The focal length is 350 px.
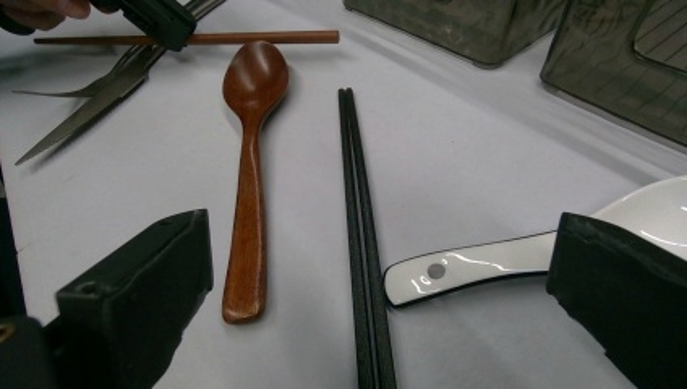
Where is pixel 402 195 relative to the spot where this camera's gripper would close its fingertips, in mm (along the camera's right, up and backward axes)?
(18, 6, -48)

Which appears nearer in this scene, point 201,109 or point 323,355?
point 323,355

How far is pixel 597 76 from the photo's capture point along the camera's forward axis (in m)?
0.169

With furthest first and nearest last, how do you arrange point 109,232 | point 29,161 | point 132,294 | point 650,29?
point 29,161 → point 109,232 → point 650,29 → point 132,294

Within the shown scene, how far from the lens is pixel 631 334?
2.50 inches

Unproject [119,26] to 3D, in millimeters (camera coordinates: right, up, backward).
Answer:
(-209, 157, -326)

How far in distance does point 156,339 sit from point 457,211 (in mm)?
122

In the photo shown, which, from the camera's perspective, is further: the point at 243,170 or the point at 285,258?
the point at 243,170

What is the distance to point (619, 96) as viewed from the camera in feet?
0.543

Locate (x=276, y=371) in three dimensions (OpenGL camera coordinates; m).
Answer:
(-0.023, -0.060, -0.120)

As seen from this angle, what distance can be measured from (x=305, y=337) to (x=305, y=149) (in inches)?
3.86

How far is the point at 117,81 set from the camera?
25.2 cm

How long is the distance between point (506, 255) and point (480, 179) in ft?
0.159

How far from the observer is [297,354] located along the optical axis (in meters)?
0.123

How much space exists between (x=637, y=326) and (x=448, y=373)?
2.50 inches

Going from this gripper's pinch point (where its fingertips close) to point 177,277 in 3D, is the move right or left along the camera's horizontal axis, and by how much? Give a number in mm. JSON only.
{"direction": "left", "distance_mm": 42}

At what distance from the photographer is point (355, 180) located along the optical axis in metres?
0.168

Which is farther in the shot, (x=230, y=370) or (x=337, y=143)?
(x=337, y=143)

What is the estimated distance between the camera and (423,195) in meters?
0.159

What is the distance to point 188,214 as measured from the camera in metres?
0.081

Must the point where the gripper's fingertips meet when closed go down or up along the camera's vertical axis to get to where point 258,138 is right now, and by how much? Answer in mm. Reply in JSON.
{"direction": "up", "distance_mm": 36}

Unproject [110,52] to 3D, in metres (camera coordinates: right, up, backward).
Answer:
(-0.196, 0.120, -0.295)

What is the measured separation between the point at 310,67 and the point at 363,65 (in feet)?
0.121

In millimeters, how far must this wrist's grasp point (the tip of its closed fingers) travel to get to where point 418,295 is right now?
35

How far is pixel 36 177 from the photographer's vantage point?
20.3 cm

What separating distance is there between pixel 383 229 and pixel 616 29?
134mm

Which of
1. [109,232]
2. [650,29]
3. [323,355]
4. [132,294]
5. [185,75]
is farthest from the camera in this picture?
[185,75]
